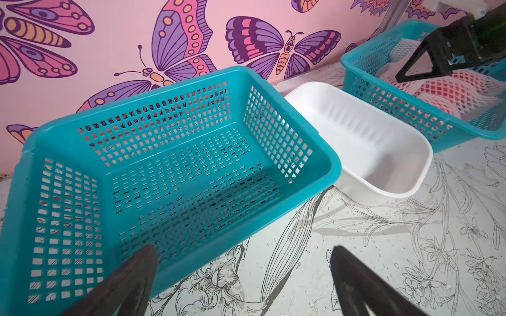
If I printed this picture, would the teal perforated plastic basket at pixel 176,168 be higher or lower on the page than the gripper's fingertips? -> Higher.
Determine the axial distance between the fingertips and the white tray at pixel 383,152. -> 9.9 in.
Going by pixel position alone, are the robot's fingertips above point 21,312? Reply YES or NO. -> YES.
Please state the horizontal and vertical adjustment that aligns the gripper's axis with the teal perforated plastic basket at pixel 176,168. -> Left: 5.0 in, then down: 3.2 in.
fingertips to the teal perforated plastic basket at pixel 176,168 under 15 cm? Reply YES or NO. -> NO.
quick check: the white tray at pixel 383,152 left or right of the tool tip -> Right.
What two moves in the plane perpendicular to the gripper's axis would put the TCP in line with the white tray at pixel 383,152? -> Right: 10.9 in, then down: 2.6 in.
